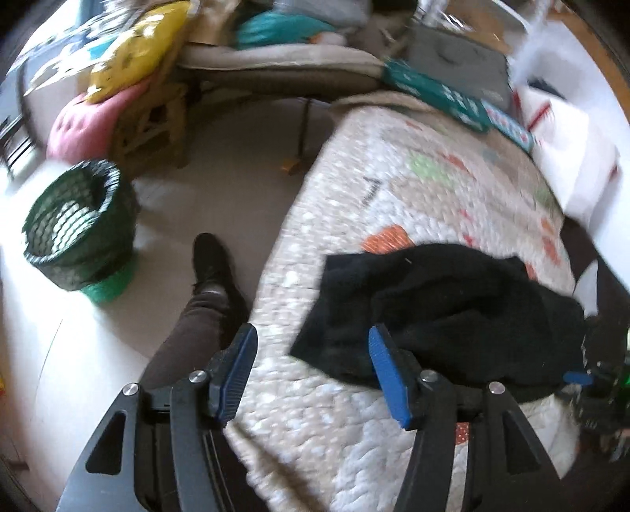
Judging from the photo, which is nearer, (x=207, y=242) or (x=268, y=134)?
(x=207, y=242)

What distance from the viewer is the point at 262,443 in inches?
6.00

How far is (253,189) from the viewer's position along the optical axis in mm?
679

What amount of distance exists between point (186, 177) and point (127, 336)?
0.515 metres

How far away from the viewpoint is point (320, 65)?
0.401 m

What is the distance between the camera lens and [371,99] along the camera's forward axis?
45.5 centimetres

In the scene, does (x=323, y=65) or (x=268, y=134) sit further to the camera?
(x=268, y=134)

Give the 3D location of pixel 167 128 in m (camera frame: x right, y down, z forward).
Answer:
(-0.442, -0.413, 0.553)

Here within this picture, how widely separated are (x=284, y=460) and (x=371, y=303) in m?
0.141

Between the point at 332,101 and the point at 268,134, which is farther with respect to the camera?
the point at 268,134

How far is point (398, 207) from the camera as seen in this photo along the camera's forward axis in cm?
27.4

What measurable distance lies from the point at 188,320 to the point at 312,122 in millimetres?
971

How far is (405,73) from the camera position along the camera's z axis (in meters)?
0.448

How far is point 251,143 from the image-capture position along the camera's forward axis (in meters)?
0.811

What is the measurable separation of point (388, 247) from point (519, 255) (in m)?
0.303

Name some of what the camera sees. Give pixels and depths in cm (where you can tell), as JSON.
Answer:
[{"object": "teal box", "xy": [433, 95], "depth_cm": 44.5}, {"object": "green mesh basket", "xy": [79, 225]}]

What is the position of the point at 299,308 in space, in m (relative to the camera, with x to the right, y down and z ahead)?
(-0.013, 0.040, 0.218)

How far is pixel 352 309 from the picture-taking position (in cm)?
17.5
